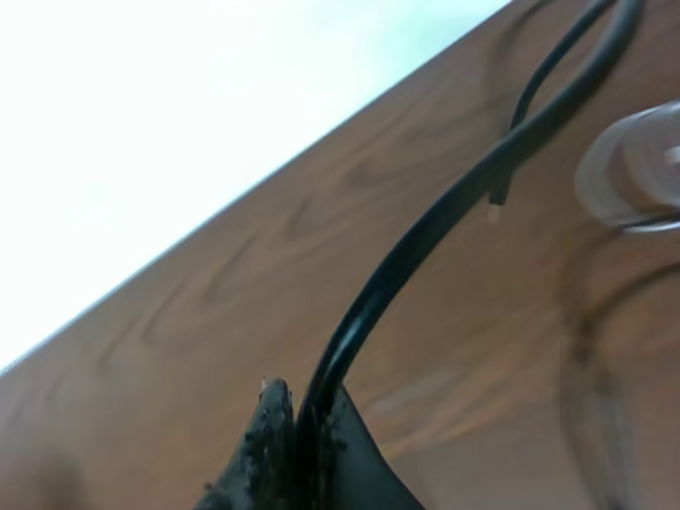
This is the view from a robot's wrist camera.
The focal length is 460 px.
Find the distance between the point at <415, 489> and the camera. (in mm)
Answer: Maybe 374 millimeters.
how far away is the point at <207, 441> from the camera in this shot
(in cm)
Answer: Roughly 47.7 centimeters.
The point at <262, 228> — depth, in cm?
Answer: The point at <262, 228> sits about 54.5 centimeters away.
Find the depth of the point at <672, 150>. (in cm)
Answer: 37.9 centimeters or so.
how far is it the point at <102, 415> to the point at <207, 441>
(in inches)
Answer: Best guess: 7.2 inches.
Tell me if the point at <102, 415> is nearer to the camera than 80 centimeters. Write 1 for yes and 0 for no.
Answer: 1
